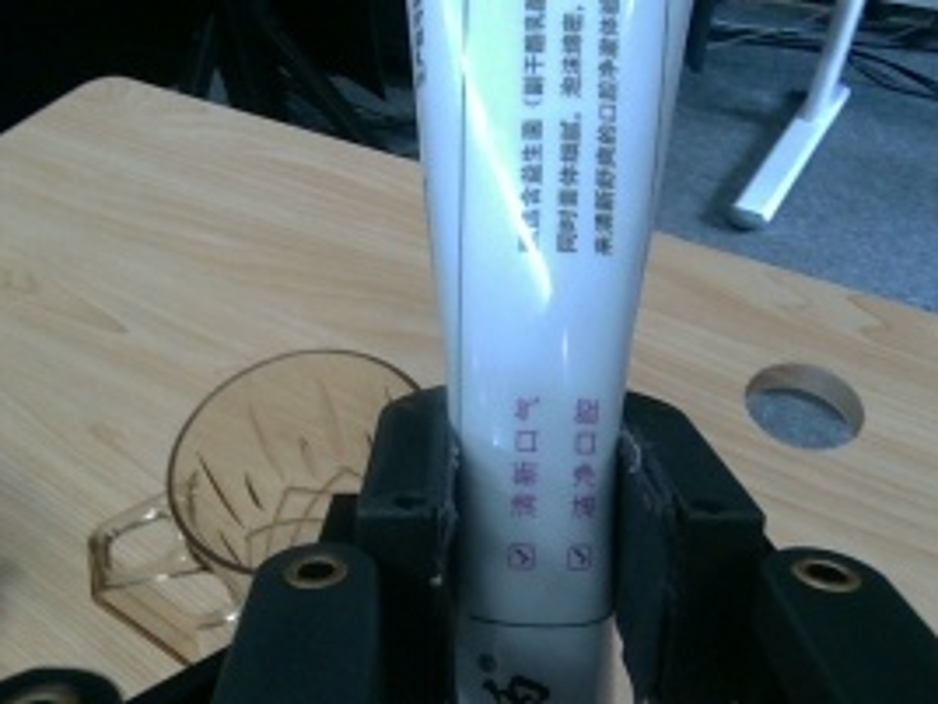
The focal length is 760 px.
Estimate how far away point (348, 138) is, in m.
1.447
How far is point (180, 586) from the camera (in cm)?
30.2
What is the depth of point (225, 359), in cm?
38.1
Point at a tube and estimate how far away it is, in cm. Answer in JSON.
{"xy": [547, 75], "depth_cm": 7.9}
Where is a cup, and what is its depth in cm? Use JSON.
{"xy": [274, 443], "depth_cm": 26.0}
